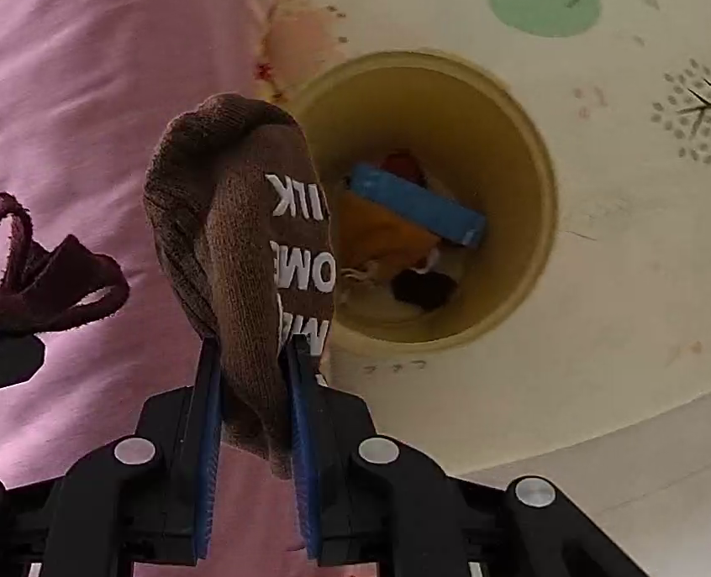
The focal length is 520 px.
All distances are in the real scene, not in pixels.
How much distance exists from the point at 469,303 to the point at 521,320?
0.155m

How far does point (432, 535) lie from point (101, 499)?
0.153ft

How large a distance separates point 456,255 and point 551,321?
0.178m

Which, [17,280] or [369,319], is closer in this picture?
[17,280]

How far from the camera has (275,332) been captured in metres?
0.111

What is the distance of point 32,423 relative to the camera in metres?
0.206

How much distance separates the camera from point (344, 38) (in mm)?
737

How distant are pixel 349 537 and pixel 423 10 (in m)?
0.821

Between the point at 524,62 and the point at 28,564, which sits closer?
the point at 28,564

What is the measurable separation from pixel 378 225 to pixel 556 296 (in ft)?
0.945

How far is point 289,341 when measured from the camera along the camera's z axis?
117 mm

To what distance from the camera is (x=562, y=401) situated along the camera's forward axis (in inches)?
27.72

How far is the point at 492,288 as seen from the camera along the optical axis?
0.551m

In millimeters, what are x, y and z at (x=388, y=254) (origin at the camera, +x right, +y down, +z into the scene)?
(42, -42, 653)

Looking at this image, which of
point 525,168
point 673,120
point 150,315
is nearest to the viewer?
point 150,315

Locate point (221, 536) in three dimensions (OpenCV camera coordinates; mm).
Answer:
(-59, 124, 227)

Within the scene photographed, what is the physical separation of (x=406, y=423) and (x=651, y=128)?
59.2 centimetres

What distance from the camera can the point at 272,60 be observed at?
2.430ft

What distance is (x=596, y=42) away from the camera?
71.3 centimetres

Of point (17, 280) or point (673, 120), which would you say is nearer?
point (17, 280)

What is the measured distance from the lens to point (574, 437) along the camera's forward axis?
0.701 metres

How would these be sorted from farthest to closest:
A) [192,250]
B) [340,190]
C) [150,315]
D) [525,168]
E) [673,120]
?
[673,120]
[340,190]
[525,168]
[150,315]
[192,250]

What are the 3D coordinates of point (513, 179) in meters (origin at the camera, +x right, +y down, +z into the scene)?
(0.172, -0.111, 0.527)
